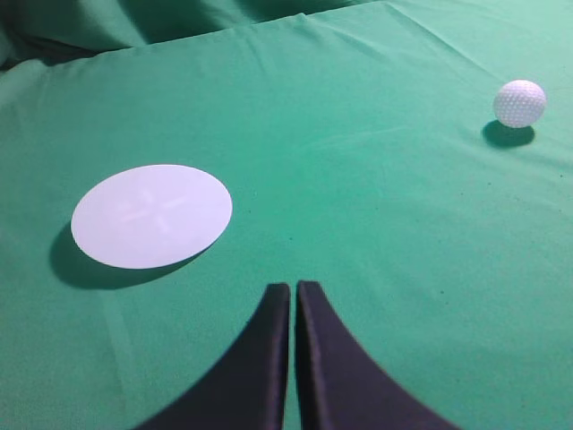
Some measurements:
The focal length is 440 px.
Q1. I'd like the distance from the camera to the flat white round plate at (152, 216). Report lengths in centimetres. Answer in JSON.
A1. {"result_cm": 34}

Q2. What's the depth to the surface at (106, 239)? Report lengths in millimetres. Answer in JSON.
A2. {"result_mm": 322}

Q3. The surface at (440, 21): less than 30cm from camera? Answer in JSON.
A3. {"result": false}

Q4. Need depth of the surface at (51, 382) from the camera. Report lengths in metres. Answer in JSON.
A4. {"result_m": 0.25}

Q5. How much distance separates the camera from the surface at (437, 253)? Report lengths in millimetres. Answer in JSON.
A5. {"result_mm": 293}

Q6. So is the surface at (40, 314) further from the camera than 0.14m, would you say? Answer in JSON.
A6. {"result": true}

